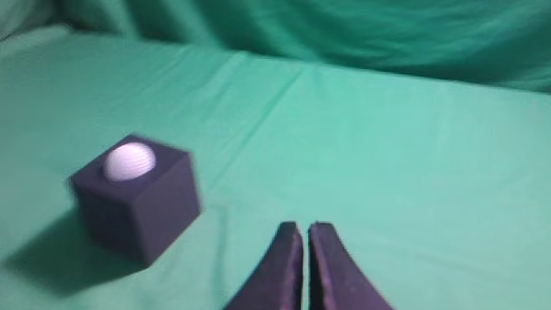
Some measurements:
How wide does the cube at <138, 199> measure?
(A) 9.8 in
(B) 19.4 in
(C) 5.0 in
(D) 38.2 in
C
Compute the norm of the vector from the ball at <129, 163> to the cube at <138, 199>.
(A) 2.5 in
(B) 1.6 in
B
